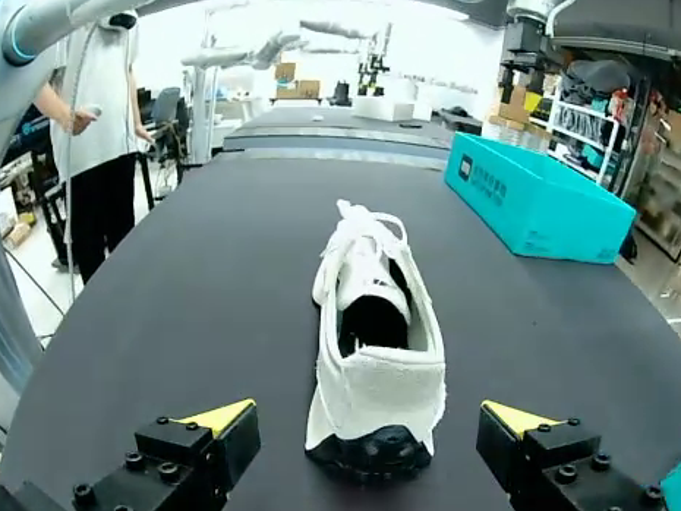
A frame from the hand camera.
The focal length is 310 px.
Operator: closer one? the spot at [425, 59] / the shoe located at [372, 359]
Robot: the shoe located at [372, 359]
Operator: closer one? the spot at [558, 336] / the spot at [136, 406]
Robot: the spot at [136, 406]
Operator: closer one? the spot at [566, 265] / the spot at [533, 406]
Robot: the spot at [533, 406]
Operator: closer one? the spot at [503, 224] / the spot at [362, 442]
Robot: the spot at [362, 442]
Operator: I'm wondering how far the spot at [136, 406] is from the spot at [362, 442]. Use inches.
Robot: 8.0 in
